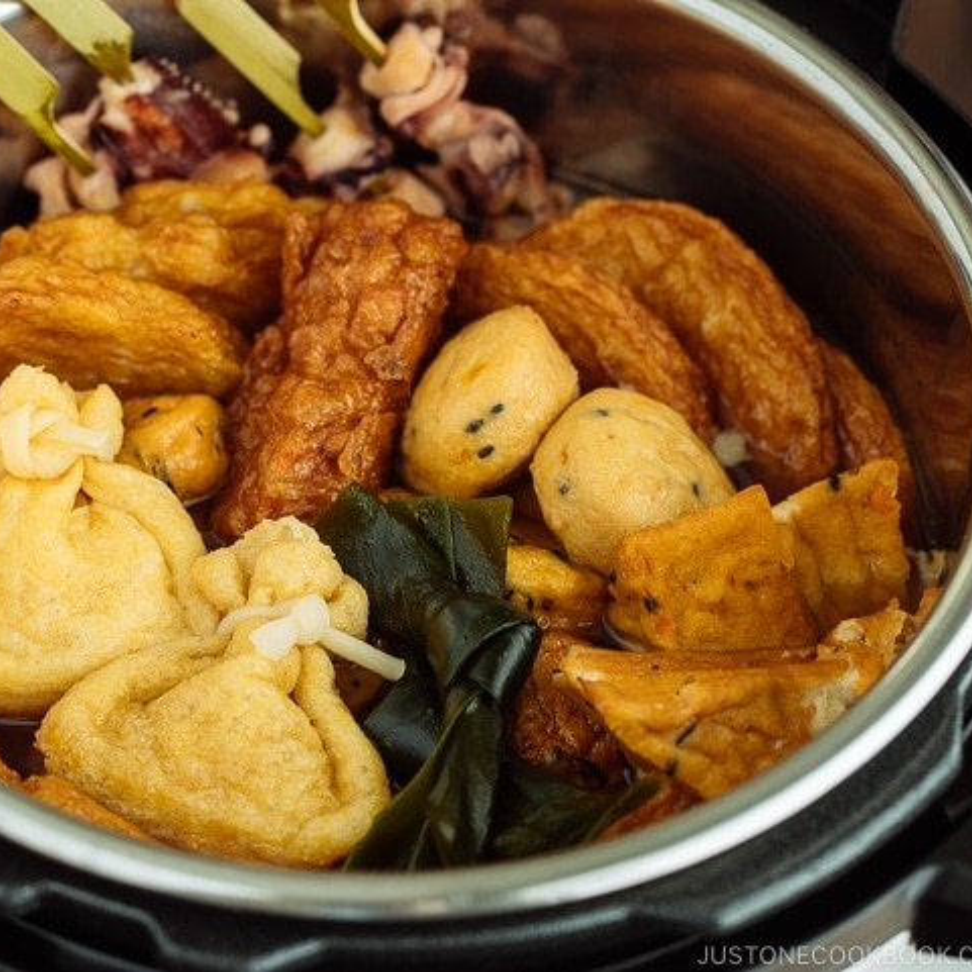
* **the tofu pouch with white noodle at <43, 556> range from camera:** 48.8cm
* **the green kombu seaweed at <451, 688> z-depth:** 47.1cm
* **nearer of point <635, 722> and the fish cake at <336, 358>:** point <635, 722>
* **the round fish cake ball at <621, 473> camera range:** 49.4cm
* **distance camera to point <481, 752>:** 46.4cm
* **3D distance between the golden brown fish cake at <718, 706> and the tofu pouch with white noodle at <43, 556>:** 13.2cm
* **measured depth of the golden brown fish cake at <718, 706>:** 45.5cm
